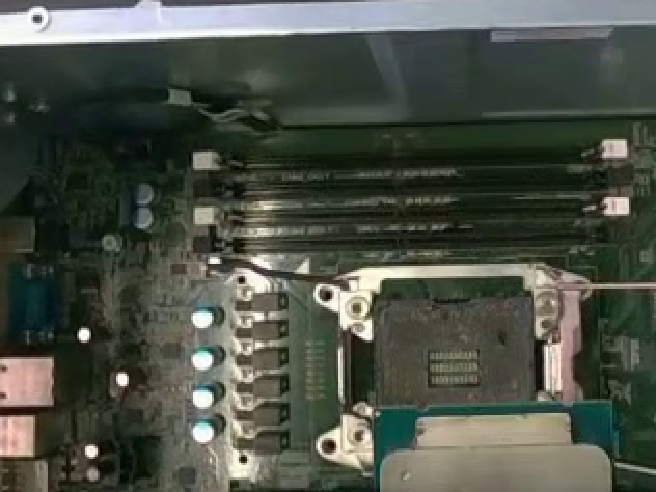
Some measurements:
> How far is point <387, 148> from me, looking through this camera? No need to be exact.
0.31 m
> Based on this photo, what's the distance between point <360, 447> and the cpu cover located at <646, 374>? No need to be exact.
0.11 m
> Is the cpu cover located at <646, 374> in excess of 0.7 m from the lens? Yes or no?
no
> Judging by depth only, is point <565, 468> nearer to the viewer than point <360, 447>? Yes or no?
yes
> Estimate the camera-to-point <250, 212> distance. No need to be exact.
0.32 m
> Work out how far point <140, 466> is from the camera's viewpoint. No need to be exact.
0.32 m
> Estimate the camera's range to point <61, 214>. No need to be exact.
0.33 m
